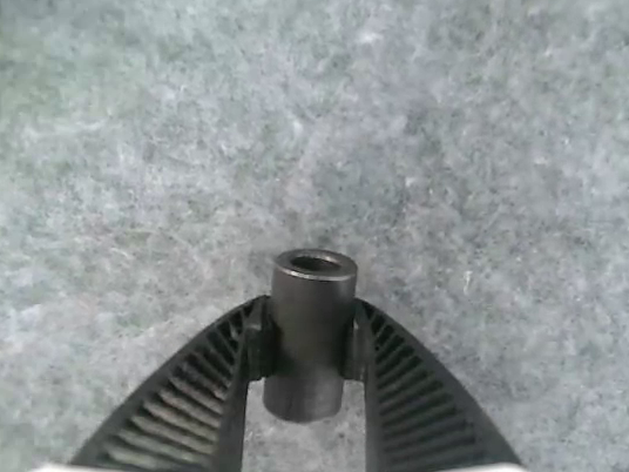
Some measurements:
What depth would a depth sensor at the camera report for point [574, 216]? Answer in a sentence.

Point [574, 216] sits about 13.9 centimeters away.

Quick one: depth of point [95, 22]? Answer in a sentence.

It's 12.7 centimeters away.

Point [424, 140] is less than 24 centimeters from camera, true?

Yes

